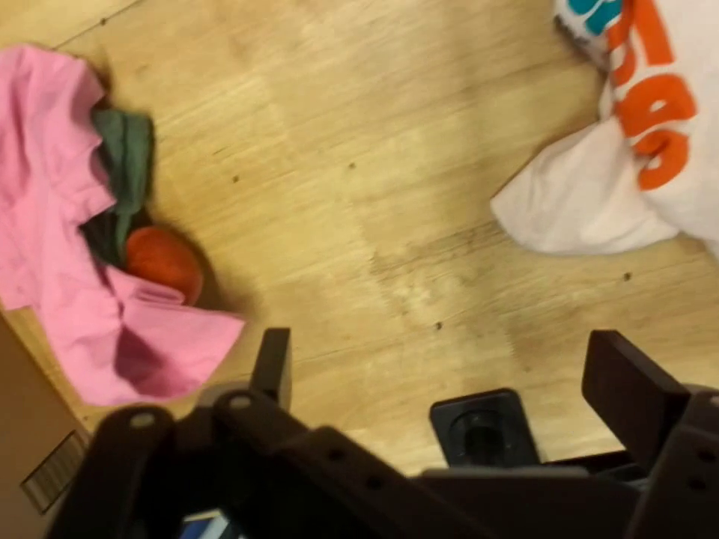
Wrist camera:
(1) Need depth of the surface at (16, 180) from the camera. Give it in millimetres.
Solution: Approx. 438 millimeters.
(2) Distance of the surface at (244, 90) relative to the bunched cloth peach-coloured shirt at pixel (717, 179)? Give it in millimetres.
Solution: Approx. 304 millimeters.
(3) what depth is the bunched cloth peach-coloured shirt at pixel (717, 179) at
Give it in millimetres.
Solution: Approx. 310 millimeters.
